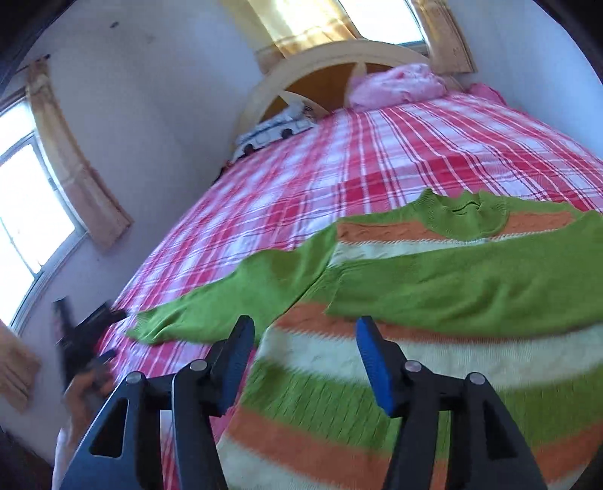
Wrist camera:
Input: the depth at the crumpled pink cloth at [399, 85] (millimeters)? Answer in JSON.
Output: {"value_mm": 876}
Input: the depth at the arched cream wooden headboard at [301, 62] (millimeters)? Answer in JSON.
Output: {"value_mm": 1145}
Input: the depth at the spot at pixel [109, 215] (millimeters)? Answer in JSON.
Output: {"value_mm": 1043}
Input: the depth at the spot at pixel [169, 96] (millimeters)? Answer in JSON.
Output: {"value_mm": 1412}
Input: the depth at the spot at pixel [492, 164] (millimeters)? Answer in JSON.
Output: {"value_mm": 278}
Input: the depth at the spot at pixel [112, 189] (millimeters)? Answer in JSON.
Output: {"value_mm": 1114}
